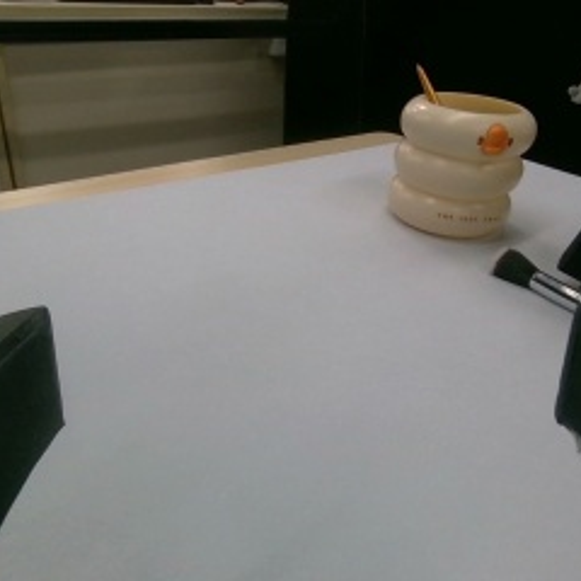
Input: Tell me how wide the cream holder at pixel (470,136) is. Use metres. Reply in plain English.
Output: To fit around the cream holder at pixel (470,136), the fingers should spread 0.096 m.
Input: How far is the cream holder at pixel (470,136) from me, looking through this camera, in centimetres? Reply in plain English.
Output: The depth of the cream holder at pixel (470,136) is 38.1 cm.
